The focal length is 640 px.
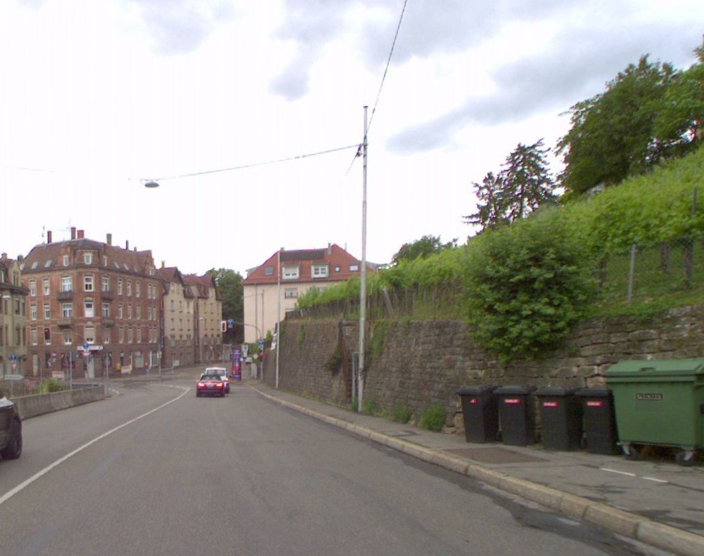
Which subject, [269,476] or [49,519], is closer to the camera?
[49,519]

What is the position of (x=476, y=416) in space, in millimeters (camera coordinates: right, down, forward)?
(2172, 2589, 12981)

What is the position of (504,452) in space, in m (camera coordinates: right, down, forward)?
(2.40, 2.93, 11.69)

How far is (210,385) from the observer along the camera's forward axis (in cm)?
3843

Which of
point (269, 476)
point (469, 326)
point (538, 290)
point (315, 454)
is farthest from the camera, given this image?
point (469, 326)

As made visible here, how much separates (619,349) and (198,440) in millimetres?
7907

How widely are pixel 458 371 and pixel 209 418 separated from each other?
8.45 m

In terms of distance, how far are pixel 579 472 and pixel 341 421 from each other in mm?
9145

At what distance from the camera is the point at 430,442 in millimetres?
13256

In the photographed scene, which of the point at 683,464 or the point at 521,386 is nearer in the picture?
the point at 683,464

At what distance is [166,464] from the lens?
1001 centimetres

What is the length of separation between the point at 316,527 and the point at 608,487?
3.99 m

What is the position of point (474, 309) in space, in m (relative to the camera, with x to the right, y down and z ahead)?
(2.30, 0.70, 14.55)

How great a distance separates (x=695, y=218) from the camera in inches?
593

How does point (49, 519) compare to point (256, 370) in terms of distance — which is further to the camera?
point (256, 370)

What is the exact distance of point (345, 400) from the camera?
2440cm

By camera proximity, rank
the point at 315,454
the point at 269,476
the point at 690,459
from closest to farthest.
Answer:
the point at 269,476 → the point at 690,459 → the point at 315,454

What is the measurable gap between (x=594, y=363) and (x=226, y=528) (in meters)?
8.34

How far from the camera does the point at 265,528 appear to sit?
20.2 ft

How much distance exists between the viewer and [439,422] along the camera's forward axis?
15156 millimetres

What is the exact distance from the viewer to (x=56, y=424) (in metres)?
17.8

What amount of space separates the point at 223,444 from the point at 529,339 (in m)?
6.07

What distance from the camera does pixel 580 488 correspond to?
844cm
